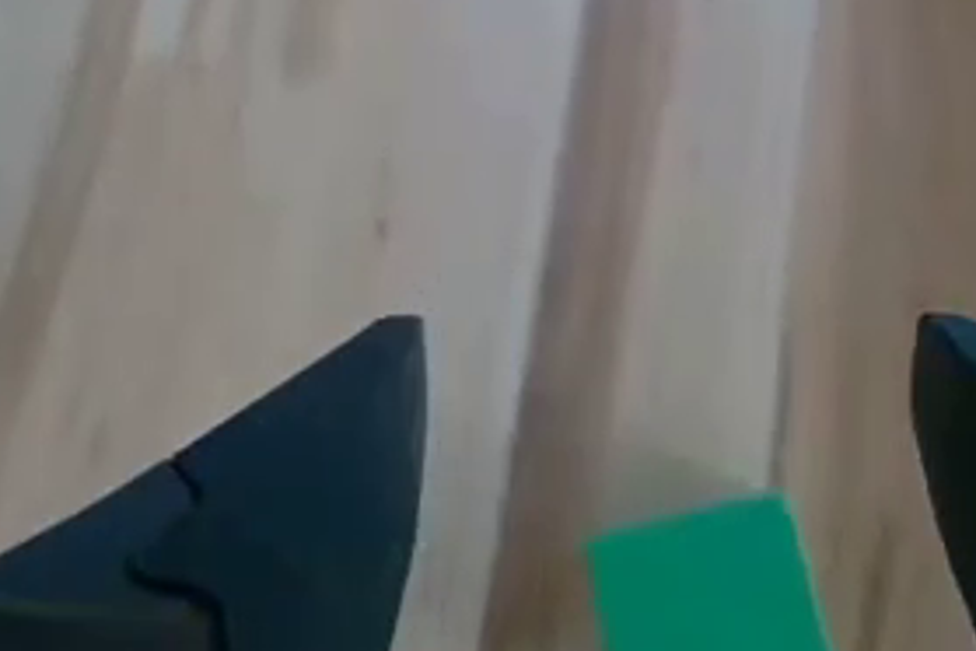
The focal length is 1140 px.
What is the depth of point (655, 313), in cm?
20.3
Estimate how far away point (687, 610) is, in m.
0.161
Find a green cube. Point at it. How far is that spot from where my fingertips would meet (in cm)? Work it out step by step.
Where the fingertips would meet: pixel (685, 360), depth ≈ 10.9 cm
Green cube: pixel (711, 621), depth ≈ 16.0 cm
Ahead = object depth - fingertip depth = 16.0 - 10.9 = 5.1 cm
Right of the fingertips ≈ 0.9 cm
Down from the fingertips ≈ 4.6 cm
Straight-line distance = √(ahead² + right² + down²) = √(5.1² + 0.9² + 4.6²) = 6.9 cm
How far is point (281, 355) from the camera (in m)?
0.205
